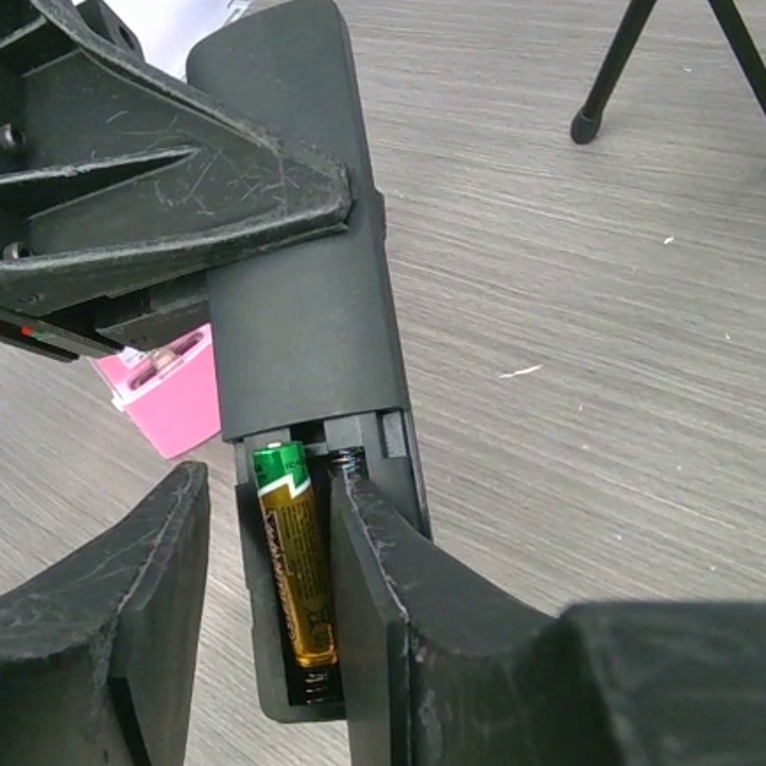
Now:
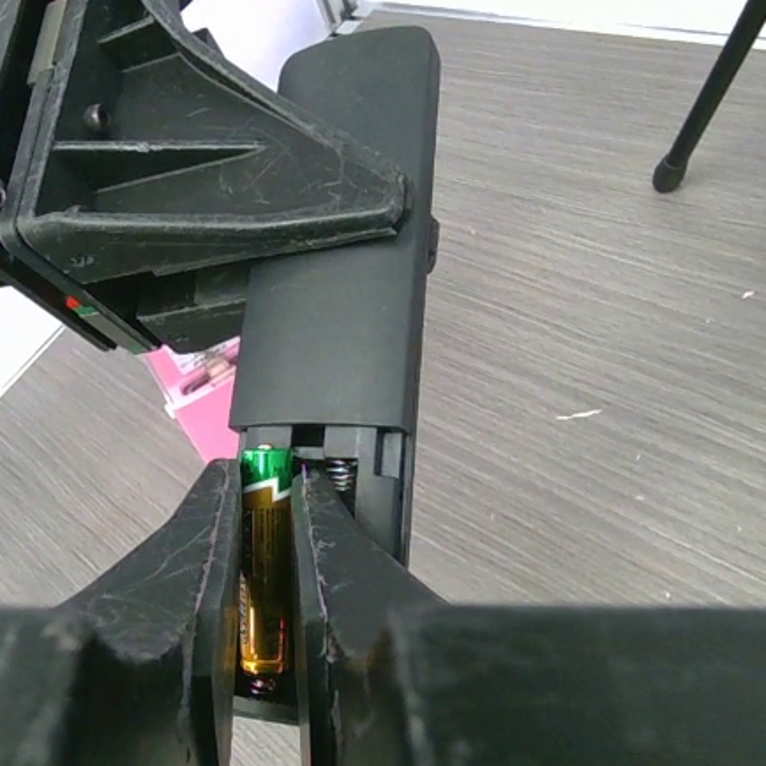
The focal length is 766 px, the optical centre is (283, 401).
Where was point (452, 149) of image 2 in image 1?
[372, 111]
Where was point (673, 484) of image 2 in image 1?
[615, 431]
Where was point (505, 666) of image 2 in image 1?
on the gripper
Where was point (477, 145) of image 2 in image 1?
[396, 106]
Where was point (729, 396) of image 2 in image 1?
[660, 341]
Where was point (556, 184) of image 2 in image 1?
[478, 142]
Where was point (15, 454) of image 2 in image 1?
out of view
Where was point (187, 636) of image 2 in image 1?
on the gripper
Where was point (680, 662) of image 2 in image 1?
on the gripper
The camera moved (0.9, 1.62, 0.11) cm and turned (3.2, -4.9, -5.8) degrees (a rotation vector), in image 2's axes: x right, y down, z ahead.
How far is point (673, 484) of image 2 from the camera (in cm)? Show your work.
Match in image 1: (615, 431)
Lens distortion: small
Without the rotation = (615, 431) rotated by (-3.2, 4.9, 5.8) degrees = (691, 515)
Shift in y = 515 − 484 = 31 px
Pixels from centre = 515 − 401 = 114 px
Depth = (focal length × move down − pixels from centre × move ahead) ÷ shift = (766 × 1.62 − 114 × 0.11) ÷ 31 = (1240.92 − 12.54) ÷ 31 = 1228.38 ÷ 31 = 39.6 cm
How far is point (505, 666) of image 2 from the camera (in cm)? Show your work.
Match in image 1: it moves with the camera, so can't triangulate
Estimated depth ≈ 3.3 cm
